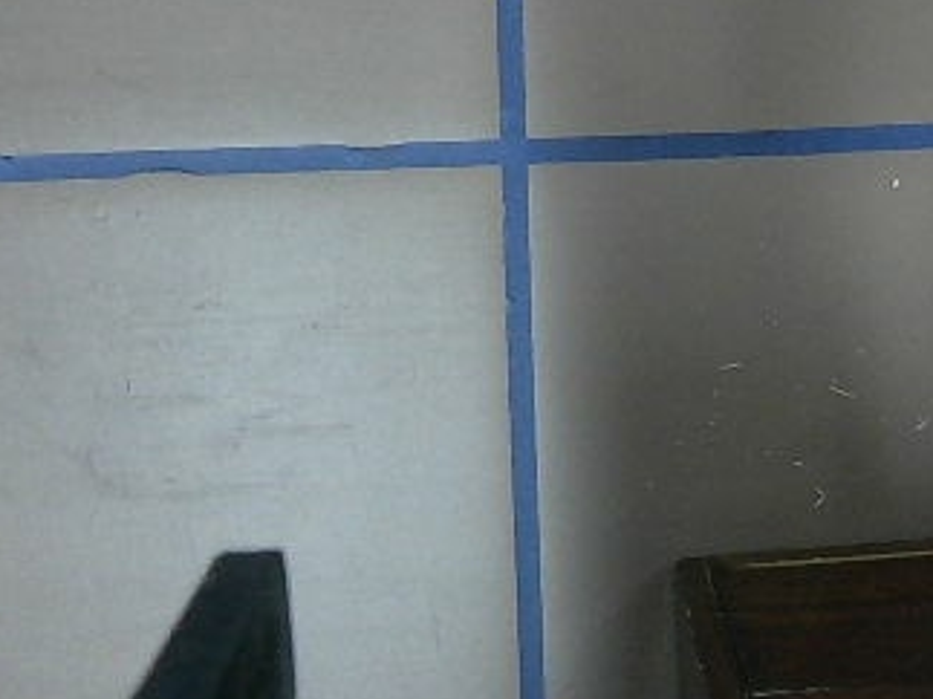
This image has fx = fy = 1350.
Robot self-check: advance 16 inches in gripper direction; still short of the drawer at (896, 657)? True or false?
False

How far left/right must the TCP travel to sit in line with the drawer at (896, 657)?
8.3 centimetres right

